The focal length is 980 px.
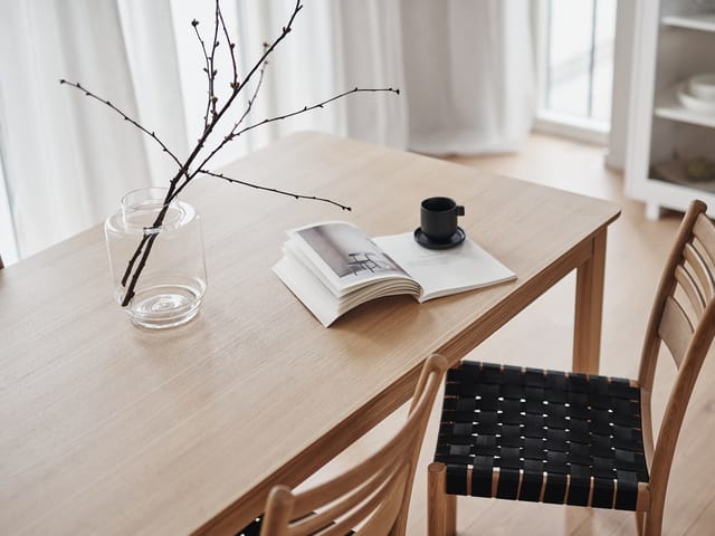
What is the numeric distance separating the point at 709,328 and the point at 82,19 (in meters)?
2.05

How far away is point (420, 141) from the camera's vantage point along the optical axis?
430 centimetres

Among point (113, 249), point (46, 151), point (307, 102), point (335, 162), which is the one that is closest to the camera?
point (113, 249)

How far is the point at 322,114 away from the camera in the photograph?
12.5 feet

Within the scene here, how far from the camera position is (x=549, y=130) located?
173 inches

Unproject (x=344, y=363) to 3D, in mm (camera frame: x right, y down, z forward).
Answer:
(-21, 160, 1644)

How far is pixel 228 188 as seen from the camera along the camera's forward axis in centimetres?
229

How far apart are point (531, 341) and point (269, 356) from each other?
1.43 metres

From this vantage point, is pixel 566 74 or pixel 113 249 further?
pixel 566 74

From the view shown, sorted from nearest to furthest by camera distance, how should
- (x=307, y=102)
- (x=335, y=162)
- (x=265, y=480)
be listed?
(x=265, y=480) < (x=335, y=162) < (x=307, y=102)

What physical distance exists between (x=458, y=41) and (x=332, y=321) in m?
2.65

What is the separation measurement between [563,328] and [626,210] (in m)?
0.88

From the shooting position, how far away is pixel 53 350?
1703 millimetres

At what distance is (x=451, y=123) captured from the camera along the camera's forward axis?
14.2 feet

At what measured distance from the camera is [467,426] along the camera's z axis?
188cm

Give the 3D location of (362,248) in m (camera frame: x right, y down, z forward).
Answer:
(0.01, -0.04, 1.88)

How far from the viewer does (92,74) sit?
9.69 ft

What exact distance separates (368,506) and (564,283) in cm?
197

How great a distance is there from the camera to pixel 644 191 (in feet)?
11.8

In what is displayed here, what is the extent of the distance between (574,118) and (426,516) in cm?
255

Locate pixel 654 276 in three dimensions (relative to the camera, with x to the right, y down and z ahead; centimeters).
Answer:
(98, 3, 322)

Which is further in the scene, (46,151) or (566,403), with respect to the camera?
(46,151)

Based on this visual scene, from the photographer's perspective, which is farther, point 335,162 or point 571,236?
point 335,162
